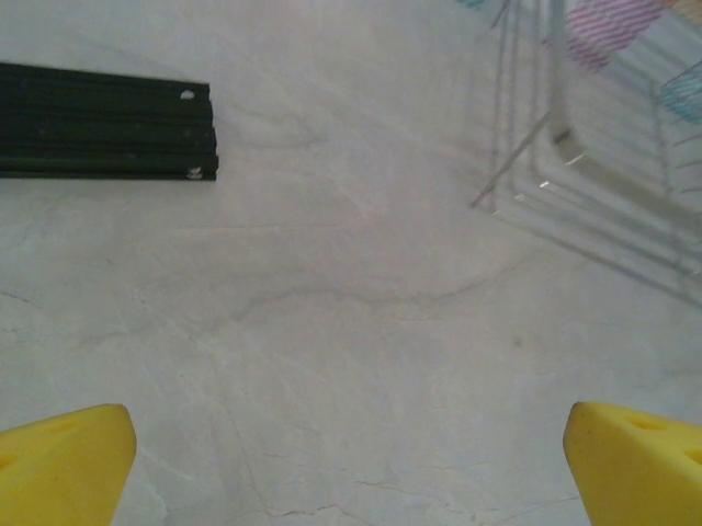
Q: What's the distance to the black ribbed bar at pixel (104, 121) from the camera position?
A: around 23.3 centimetres
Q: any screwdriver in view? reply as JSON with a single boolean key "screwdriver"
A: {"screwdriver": false}
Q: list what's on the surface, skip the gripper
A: black ribbed bar, wire basket with striped items inside
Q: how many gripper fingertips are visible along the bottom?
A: There are two gripper fingertips visible.
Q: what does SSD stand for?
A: solid-state drive
